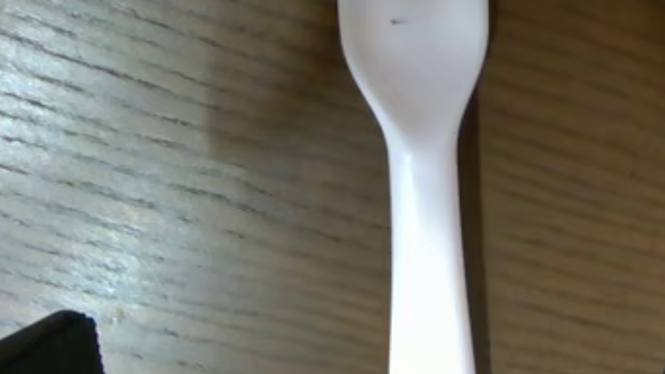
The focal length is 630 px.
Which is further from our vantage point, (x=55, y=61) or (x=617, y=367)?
(x=617, y=367)

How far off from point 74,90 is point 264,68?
36 mm

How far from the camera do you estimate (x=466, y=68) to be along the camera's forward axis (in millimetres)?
110

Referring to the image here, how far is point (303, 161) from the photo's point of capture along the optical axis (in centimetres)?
12.4

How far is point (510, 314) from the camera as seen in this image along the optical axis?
138mm

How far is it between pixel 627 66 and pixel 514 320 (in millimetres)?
60

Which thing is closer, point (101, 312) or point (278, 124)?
point (278, 124)

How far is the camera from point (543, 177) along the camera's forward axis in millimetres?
123

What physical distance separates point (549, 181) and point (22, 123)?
103 mm

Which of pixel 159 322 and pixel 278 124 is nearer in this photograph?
pixel 278 124

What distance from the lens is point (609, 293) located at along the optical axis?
0.135 m

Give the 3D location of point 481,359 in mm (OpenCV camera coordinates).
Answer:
(34, 39, 144)

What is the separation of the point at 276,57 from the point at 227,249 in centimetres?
4.3

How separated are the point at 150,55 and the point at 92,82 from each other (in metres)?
0.013

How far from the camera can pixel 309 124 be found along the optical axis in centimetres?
12.1

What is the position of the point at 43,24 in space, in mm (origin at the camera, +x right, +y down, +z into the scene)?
(-52, -29, 114)

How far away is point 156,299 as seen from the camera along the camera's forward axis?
140 mm

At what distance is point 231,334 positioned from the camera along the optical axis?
5.66 inches

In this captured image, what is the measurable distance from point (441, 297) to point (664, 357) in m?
0.056

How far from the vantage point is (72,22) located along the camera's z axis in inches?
4.48

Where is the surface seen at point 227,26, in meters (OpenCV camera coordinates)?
(-0.019, -0.029, 0.113)
